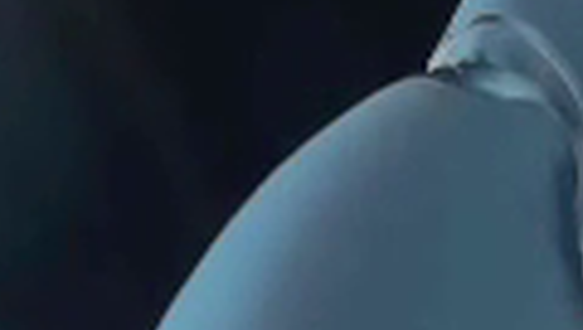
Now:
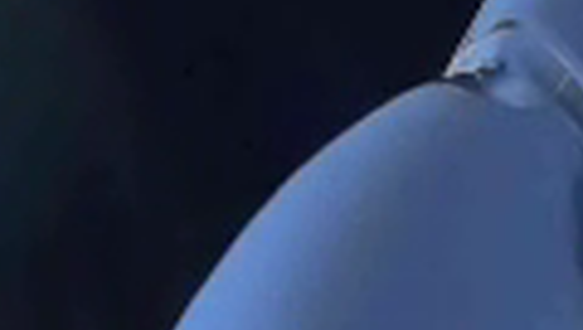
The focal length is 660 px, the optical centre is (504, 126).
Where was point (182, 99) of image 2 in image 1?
[238, 117]
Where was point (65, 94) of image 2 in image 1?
[121, 111]
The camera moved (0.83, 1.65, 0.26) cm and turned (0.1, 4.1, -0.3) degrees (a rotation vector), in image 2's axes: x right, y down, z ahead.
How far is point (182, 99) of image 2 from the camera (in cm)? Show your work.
In image 1: (238, 117)
Lens distortion: too large to triangulate
Depth ~ 70.6 cm
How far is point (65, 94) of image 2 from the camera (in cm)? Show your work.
In image 1: (121, 111)
Lens distortion: too large to triangulate
Depth ~ 75.6 cm
